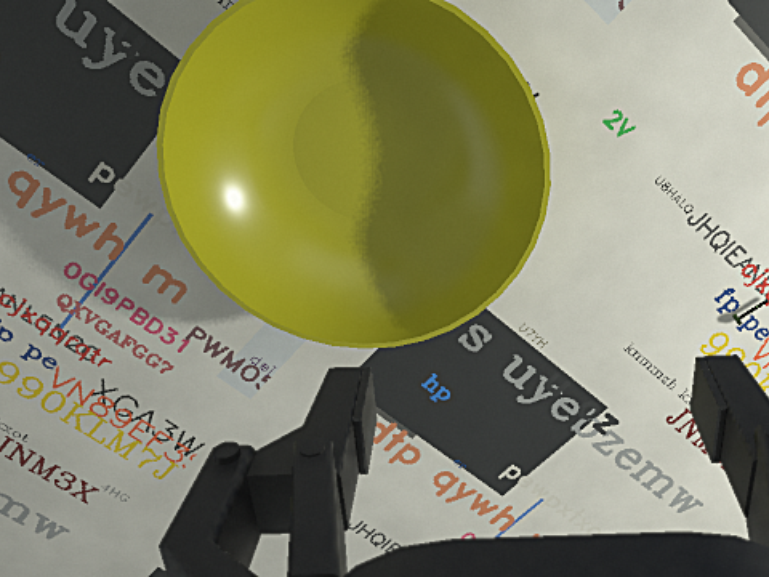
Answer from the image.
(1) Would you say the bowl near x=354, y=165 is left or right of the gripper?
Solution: left
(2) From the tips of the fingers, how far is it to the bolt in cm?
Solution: 33.6 cm
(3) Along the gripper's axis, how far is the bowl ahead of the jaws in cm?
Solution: 26.9 cm
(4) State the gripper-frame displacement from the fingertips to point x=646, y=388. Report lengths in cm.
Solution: 9.5 cm to the right, 19.2 cm down and 27.1 cm forward
